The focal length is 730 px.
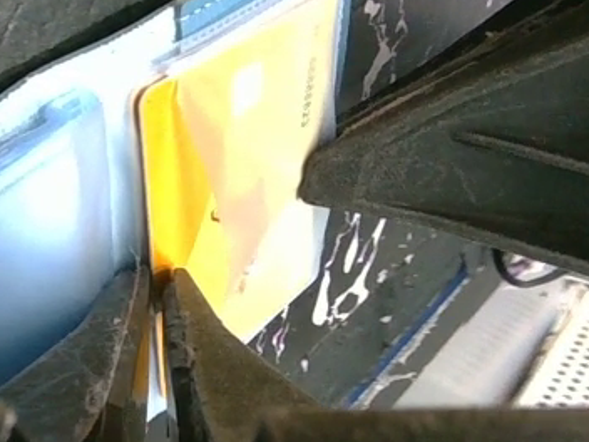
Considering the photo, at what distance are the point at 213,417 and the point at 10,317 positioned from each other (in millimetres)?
54

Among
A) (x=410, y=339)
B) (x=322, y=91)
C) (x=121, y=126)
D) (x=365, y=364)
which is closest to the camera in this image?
(x=121, y=126)

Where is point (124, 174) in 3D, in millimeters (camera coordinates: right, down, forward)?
(-30, -8, 124)

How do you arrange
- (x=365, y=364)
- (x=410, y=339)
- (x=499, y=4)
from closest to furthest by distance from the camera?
(x=499, y=4) < (x=365, y=364) < (x=410, y=339)

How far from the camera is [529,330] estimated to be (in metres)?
0.769

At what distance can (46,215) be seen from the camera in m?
0.110

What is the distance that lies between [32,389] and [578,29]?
0.129 m

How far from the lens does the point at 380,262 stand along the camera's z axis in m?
0.282

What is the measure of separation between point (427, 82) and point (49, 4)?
0.096 metres

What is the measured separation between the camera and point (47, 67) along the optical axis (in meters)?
0.102

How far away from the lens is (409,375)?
405mm

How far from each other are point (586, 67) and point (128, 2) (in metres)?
0.099

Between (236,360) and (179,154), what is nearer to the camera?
(236,360)

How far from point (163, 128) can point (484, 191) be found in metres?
0.085

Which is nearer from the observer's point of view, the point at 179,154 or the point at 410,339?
the point at 179,154

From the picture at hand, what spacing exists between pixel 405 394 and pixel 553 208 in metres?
0.258

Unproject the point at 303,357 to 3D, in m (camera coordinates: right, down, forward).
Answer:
(0.002, 0.048, 0.264)

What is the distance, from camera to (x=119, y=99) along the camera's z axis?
116 mm

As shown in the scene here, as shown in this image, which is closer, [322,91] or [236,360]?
[236,360]

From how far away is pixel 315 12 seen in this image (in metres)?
0.152

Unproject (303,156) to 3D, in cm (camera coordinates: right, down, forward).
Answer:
(0.1, -1.5, 17.2)

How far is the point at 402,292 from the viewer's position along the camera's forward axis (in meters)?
0.330

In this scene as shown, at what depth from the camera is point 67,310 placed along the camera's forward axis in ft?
0.405
